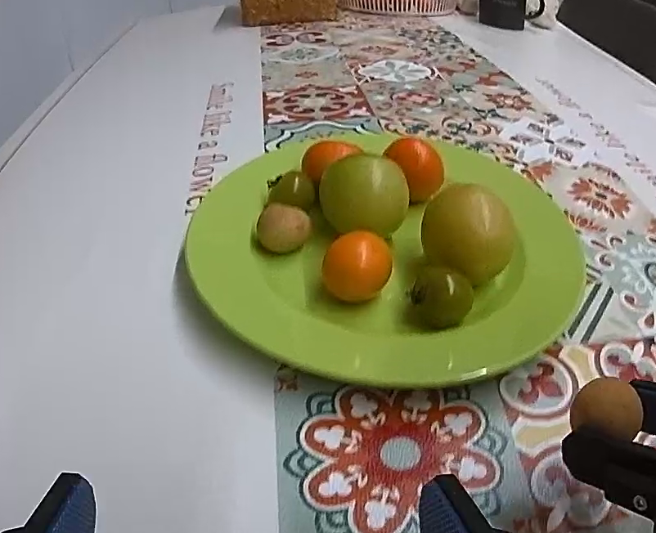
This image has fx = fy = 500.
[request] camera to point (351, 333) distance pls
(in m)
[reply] 0.219
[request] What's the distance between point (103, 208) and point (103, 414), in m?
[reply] 0.185
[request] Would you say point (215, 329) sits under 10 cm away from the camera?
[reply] no
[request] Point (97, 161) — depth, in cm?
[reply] 40.1
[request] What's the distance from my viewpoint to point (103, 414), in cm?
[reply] 20.1
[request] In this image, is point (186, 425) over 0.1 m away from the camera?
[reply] yes
